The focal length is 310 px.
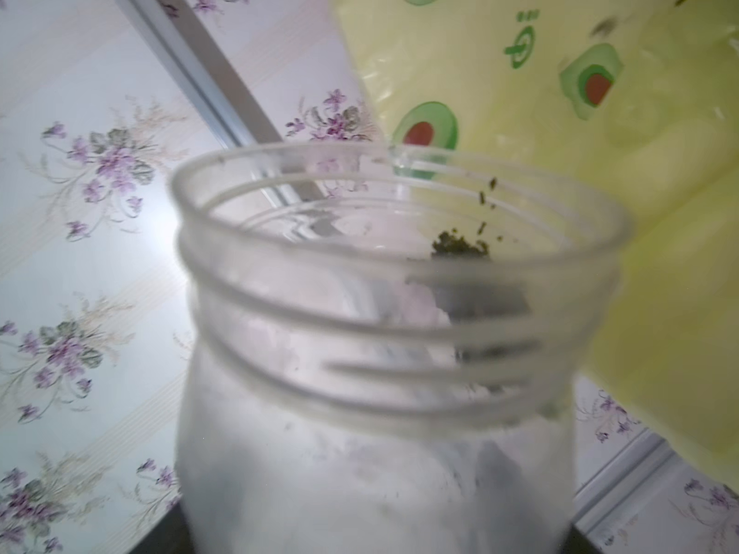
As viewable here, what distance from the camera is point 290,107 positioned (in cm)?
36.5

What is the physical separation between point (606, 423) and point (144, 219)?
68.8 cm

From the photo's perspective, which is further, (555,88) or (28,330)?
(28,330)

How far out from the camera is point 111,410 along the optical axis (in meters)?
0.381

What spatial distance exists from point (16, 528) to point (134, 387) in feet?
0.715

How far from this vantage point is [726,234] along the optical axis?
132 mm

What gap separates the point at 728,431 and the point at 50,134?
547 mm

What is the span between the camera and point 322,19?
35.7 centimetres

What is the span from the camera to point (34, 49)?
0.310 meters

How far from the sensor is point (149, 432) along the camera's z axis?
39.3cm

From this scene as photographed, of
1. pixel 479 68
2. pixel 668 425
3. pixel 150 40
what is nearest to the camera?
pixel 668 425

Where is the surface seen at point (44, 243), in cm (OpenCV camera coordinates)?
(-36.2, -3.5, 34.2)

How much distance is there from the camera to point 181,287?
374 millimetres

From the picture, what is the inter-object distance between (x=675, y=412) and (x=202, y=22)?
0.481 meters

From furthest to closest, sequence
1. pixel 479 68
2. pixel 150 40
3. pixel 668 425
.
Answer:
1. pixel 150 40
2. pixel 479 68
3. pixel 668 425

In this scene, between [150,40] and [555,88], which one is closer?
[555,88]

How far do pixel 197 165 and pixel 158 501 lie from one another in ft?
1.335

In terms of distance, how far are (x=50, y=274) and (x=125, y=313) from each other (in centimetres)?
8.5

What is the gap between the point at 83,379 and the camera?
370 millimetres

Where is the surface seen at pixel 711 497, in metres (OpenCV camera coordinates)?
(0.487, 0.294, 0.448)

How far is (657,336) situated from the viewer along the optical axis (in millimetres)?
134

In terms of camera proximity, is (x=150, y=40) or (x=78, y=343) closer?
(x=150, y=40)

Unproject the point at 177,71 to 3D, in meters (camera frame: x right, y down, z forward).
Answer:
(-0.193, -0.193, 0.308)
